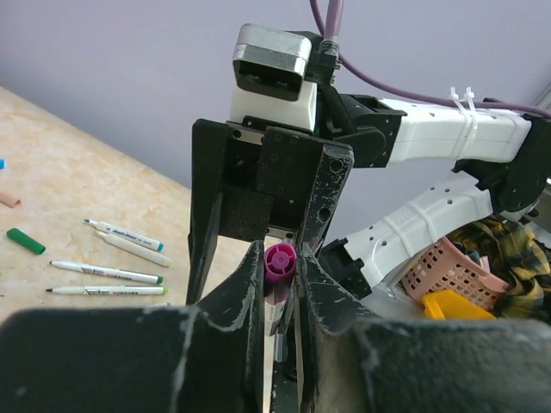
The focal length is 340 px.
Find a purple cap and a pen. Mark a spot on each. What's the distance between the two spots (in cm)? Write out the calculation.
Purple cap: at (280, 257), depth: about 12.7 cm
Pen: at (100, 225), depth: about 46.7 cm
Difference across the image: about 25.1 cm
Depth difference = 46.7 - 12.7 = 34.0 cm
Straight-line distance = sqrt(difference across the image^2 + depth difference^2) = sqrt(25.1^2 + 34.0^2) = 42.3 cm
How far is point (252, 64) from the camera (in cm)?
18.6
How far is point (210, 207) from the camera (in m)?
0.220
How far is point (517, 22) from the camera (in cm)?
60.3
